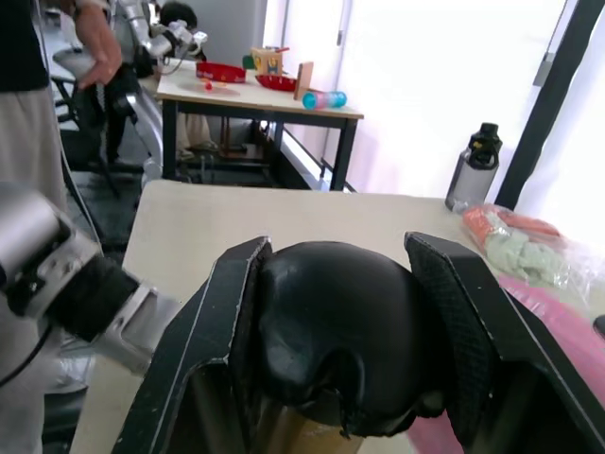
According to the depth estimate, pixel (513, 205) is 94.1 centimetres from the camera.
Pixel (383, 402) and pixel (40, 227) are 27.0 centimetres apart.
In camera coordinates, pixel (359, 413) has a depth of 6.1 centimetres.
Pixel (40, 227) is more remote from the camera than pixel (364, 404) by 18.9 centimetres.
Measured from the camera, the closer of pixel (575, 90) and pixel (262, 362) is pixel (262, 362).
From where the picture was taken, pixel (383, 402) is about 6.1 centimetres away.
